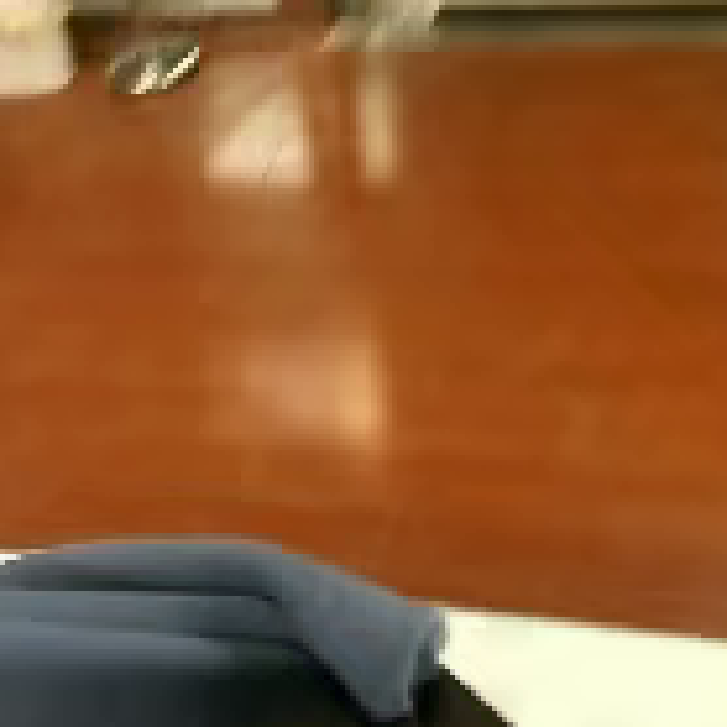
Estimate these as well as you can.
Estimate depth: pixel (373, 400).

roughly 39.4 inches

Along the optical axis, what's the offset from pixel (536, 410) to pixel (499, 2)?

roughly 19.1 inches

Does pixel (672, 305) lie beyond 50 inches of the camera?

no

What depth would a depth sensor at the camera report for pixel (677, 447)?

roughly 36.2 inches

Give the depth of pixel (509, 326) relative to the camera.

roughly 41.2 inches

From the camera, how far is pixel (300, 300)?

roughly 43.8 inches

